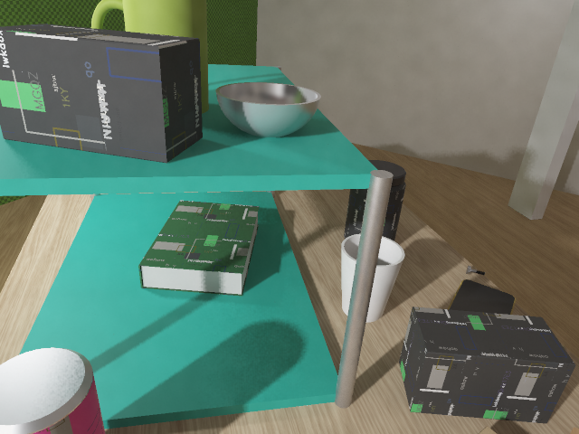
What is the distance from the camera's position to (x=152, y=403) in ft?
1.261

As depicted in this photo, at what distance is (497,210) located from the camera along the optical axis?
101.69 inches

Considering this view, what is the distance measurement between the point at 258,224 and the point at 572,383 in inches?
17.52

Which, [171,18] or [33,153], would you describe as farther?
[171,18]

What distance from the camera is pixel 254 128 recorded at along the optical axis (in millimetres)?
349

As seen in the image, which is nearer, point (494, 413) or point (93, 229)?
point (494, 413)

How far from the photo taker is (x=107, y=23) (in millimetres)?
2469

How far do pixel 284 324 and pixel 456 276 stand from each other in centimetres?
27.4

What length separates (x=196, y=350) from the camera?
0.444 m

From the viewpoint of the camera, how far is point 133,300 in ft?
1.661

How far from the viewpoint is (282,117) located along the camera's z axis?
338 millimetres

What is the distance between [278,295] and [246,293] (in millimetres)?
39

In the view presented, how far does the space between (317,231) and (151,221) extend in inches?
10.21

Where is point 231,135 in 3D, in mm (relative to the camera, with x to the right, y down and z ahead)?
(-49, -68, 365)

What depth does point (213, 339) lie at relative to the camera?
45.9 centimetres

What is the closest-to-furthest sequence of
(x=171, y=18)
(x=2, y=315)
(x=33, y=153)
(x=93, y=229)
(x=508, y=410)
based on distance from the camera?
1. (x=33, y=153)
2. (x=171, y=18)
3. (x=508, y=410)
4. (x=2, y=315)
5. (x=93, y=229)

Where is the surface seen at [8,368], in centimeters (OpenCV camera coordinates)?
(-17.5, 9.4, 27.1)
